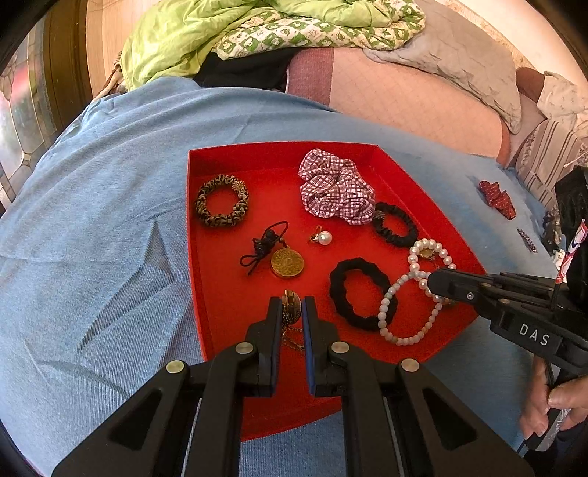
Q: Estimate depth: the spot at (444,261). Give it in centimetres.
A: About 19.4cm.
Q: Estimate depth: the spot at (394,332). Give it in centimetres.
A: About 14.9cm.
Q: Estimate depth: the spot at (372,223). Give it in centimetres.
A: About 21.5cm.
Q: Estimate depth: the spot at (478,235). Give it in centimetres.
A: About 24.6cm.
